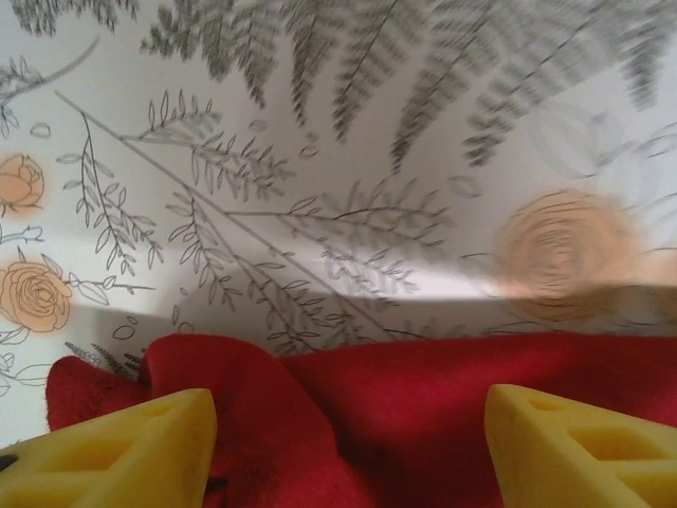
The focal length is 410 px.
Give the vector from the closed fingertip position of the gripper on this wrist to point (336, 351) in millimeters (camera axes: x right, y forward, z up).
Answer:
(-3, 33, 5)

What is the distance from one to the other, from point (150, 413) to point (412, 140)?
3.66 inches

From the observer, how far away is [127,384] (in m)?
0.127

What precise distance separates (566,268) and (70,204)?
15.7 cm

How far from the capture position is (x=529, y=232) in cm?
11.9

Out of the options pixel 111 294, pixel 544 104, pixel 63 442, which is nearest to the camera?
pixel 63 442

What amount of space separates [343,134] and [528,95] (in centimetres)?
5.1

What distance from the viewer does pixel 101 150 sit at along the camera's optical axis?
5.08 inches

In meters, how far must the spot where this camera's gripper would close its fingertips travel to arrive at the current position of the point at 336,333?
0.041

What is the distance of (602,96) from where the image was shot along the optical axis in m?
0.108

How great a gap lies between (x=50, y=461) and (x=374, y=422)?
7.8cm

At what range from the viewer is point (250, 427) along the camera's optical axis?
109 mm

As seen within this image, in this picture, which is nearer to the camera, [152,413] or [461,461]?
[152,413]

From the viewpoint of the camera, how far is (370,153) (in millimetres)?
119

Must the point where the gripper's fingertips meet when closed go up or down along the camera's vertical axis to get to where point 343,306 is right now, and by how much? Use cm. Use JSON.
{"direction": "up", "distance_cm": 1.8}

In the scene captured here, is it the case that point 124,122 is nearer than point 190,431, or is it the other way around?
point 190,431

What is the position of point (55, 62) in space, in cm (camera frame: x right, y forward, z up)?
(-8.8, 12.5, 5.9)

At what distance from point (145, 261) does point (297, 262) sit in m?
0.052

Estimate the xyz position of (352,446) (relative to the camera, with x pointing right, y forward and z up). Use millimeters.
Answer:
(3, 119, -55)

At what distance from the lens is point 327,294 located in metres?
0.130

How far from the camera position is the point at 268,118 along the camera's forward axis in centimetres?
12.1

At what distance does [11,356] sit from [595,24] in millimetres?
216

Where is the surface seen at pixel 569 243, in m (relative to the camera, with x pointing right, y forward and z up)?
(0.066, 0.118, 0.003)

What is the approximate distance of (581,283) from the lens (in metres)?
0.120

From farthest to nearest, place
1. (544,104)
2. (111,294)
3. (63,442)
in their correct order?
(111,294)
(544,104)
(63,442)

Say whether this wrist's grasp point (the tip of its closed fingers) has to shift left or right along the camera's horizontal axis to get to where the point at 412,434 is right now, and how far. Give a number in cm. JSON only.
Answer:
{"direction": "right", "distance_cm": 1.8}

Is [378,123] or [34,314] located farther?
[34,314]
